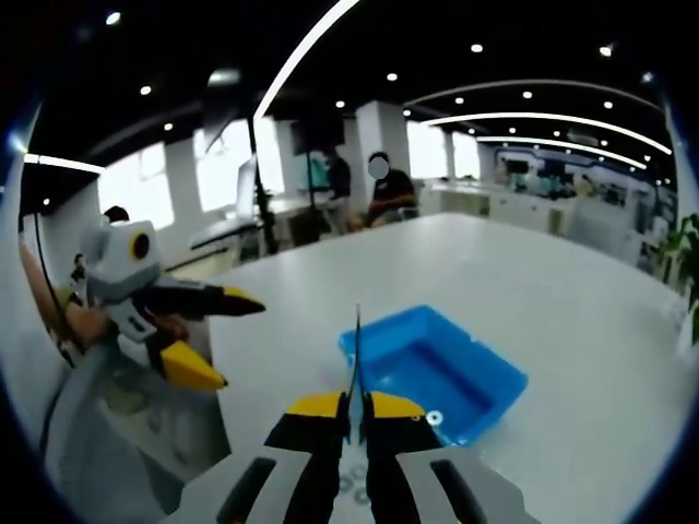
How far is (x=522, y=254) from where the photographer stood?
21.30 inches

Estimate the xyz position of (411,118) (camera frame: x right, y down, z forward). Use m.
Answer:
(1.259, -3.491, 4.025)

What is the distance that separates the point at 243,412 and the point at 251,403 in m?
0.02

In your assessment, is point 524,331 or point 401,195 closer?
point 524,331

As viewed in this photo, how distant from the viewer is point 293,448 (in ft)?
0.18

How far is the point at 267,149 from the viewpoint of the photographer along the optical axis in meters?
3.39

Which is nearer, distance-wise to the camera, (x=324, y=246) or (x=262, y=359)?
(x=262, y=359)

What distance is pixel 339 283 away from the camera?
496 mm

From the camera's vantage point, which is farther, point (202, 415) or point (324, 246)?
point (324, 246)

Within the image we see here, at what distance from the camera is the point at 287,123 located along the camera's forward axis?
3362 mm

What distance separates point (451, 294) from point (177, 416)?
467 mm

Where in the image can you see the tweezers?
(355,359)

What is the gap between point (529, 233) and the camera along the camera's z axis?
2.426 feet

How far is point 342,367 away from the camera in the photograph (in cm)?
27.7

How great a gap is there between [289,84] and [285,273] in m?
3.49

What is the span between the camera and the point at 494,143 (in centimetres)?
442.8

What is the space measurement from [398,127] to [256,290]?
397.7 centimetres

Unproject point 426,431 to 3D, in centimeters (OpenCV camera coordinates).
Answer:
(2.5, 5.3, 6.4)
